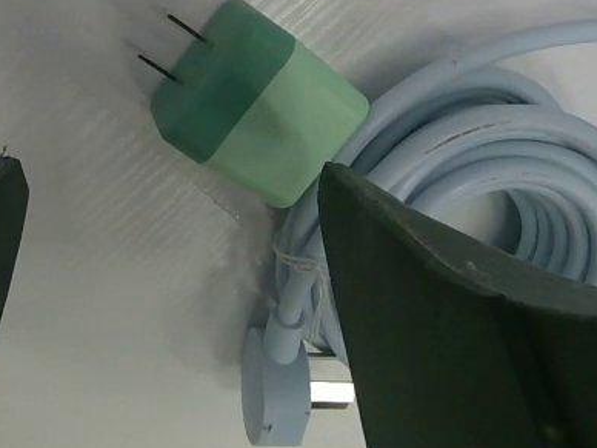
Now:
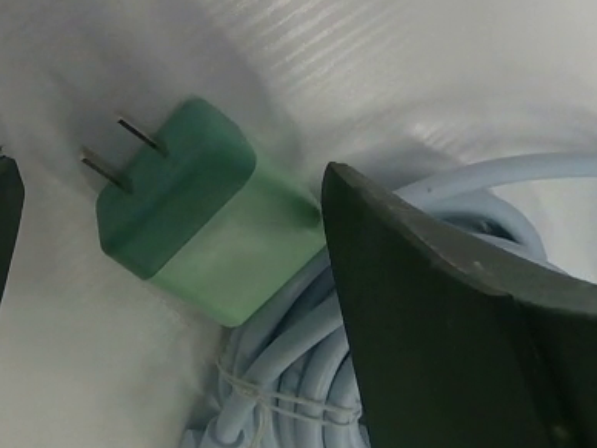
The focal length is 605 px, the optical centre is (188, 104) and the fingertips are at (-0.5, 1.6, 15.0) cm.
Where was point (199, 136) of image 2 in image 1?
[239, 32]
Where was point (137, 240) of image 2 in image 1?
[191, 125]
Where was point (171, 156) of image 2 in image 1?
[217, 49]
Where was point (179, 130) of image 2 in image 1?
[221, 26]
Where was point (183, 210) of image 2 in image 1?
[233, 91]
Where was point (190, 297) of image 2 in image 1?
[243, 180]
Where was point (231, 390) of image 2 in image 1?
[288, 274]
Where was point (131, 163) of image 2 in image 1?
[182, 56]
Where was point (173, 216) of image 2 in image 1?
[223, 98]
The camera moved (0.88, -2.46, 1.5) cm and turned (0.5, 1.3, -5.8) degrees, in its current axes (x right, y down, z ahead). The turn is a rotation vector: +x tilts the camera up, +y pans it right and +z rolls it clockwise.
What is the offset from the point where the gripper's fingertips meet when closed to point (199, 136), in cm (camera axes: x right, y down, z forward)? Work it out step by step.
Match in image 1: (239, 32)
Lens distortion: small
With the camera's turn undone = (239, 32) rotated by (-0.5, -1.3, 5.8) degrees = (232, 42)
Shift in y = 42 − 136 = -94 px
Pixels from centre = 42 − 104 = -62 px
Depth = (focal length × move down − pixels from centre × move ahead) ÷ shift = (605 × (-2.46) − (-62) × 1.5) ÷ (-94) = (-1488.3 − (-93)) ÷ (-94) = -1395.3 ÷ (-94) = 14.8 cm
Right of the camera = (x − centre x) × depth ÷ focal length = (199 − 188) × 14.8 ÷ 605 = 0.3 cm
Down from the camera = (y − centre y) × depth ÷ focal length = (136 − 104) × 14.8 ÷ 605 = 0.8 cm
From the fingertips = (right, down, depth) − fingertips = (0.3, 0.8, 14.8) − (-0.5, 1.6, 15.0) = (0.8, -0.8, -0.2) cm
Between the fingers? maybe
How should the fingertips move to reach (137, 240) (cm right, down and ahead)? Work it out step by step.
Match in image 1: (191, 125)
Lens distortion: small
With the camera's turn undone = (191, 125) rotated by (-0.5, -1.3, 5.8) degrees = (175, 130)
Shift in y = 130 − 240 = -110 px
Pixels from centre = 130 − 104 = 26 px
Depth = (focal length × move down − pixels from centre × move ahead) ÷ shift = (605 × (-2.46) − 26 × 1.5) ÷ (-110) = (-1488.3 − 39) ÷ (-110) = -1527.3 ÷ (-110) = 13.9 cm
Right of the camera = (x − centre x) × depth ÷ focal length = (137 − 188) × 13.9 ÷ 605 = -1.2 cm
Down from the camera = (y − centre y) × depth ÷ focal length = (240 − 104) × 13.9 ÷ 605 = 3.1 cm
From the fingertips = (right, down, depth) − fingertips = (-1.2, 3.1, 13.9) − (-0.5, 1.6, 15.0) = (-0.7, 1.5, -1.1) cm
Between the fingers? yes
